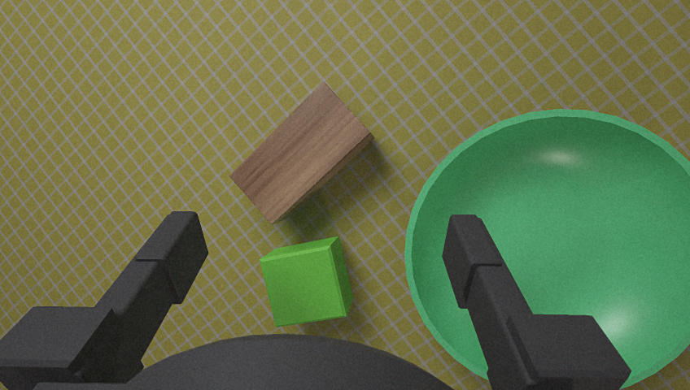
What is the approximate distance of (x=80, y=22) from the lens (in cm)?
20.6

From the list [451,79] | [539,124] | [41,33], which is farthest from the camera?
[41,33]

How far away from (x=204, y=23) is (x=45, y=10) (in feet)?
0.353

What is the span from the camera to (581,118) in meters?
0.139

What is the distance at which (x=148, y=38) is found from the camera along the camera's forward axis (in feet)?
0.654

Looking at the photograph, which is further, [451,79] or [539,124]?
[451,79]

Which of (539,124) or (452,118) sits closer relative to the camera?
(539,124)

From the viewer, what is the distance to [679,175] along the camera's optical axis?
13.7cm

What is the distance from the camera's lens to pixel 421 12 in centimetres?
17.4

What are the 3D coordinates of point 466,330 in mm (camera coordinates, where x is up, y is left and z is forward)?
(-66, -59, 165)

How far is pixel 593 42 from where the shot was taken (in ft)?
0.531

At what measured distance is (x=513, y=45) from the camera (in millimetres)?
168

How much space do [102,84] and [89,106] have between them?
0.016 metres

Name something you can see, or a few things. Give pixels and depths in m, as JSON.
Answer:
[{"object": "block", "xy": [307, 282], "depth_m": 0.167}, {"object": "bowl", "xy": [565, 231], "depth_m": 0.166}]

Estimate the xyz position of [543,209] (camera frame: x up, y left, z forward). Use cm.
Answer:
(-0.7, -9.8, 16.7)

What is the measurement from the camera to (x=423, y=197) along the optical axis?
0.151 metres

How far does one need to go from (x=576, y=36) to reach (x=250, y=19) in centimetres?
16.7

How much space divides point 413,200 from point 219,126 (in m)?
0.119
